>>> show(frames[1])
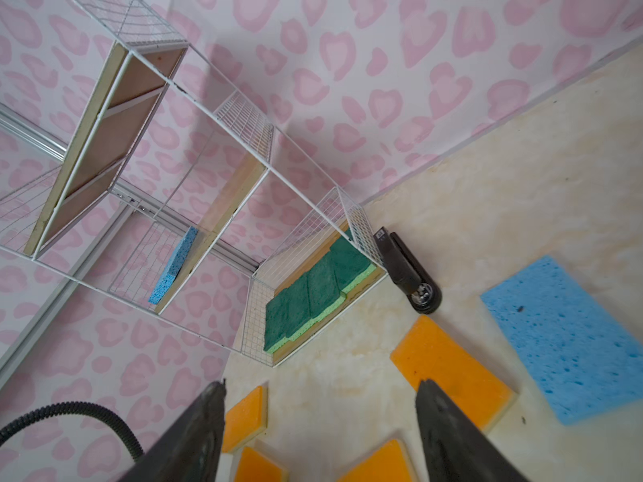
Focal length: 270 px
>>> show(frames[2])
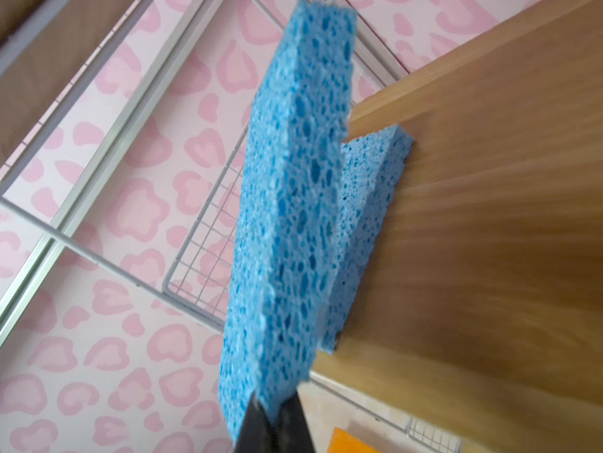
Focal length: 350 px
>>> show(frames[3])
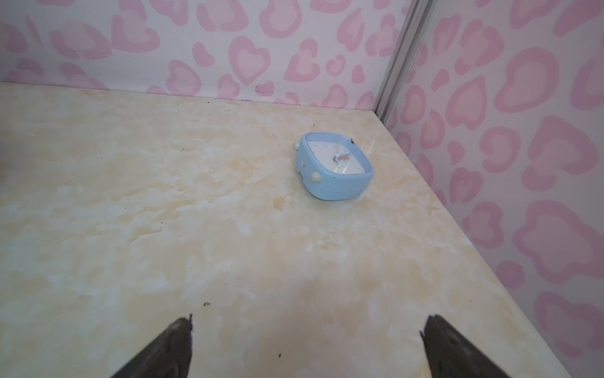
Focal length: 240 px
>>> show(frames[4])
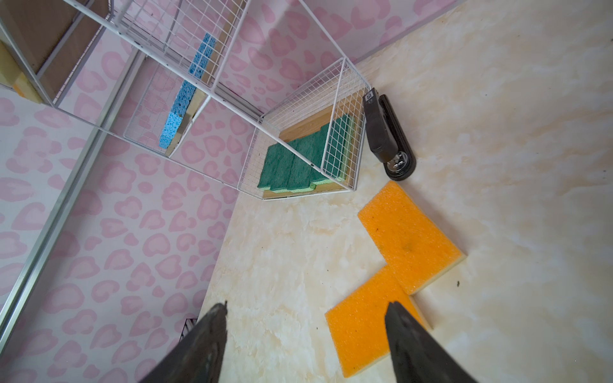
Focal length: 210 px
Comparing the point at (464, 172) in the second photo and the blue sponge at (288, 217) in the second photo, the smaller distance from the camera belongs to the blue sponge at (288, 217) in the second photo.
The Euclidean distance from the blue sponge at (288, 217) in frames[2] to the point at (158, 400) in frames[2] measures 24.5 inches.
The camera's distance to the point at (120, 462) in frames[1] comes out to 22.8 inches.
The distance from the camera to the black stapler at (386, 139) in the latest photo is 10.4 inches.
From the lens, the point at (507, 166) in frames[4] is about 8.5 inches away.
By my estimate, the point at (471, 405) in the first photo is 10.0 inches from the camera.
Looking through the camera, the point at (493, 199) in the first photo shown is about 14.4 inches away.
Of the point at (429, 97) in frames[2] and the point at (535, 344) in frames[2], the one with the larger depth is the point at (429, 97) in frames[2].
